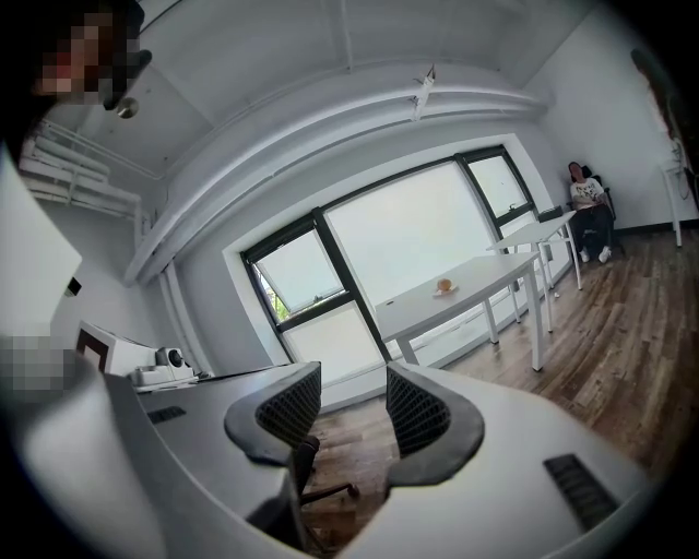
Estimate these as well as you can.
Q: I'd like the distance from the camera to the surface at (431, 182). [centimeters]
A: 144.4
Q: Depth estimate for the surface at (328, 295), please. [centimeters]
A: 170.8
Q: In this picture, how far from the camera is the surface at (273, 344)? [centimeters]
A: 139.2
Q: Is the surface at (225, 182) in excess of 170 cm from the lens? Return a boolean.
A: false
